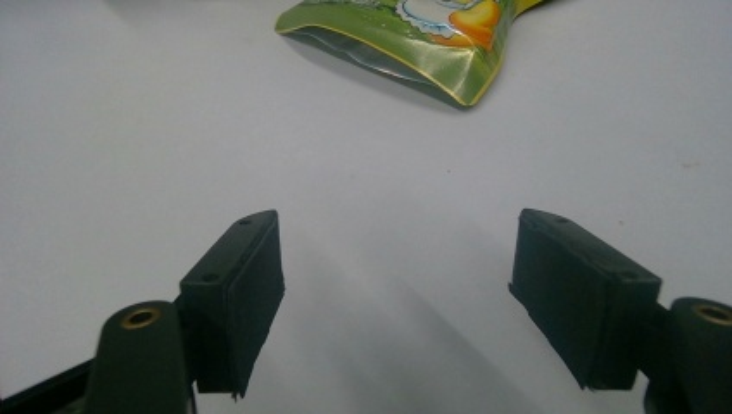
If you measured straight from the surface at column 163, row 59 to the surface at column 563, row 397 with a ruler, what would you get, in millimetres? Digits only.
264
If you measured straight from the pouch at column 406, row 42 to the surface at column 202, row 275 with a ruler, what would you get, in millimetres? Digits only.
165
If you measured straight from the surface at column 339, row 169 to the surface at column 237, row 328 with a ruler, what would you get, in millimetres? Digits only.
110
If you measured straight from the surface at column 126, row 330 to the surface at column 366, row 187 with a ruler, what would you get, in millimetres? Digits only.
114
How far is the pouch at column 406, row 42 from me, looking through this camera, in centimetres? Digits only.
19
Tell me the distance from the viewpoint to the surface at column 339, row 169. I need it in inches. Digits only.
7
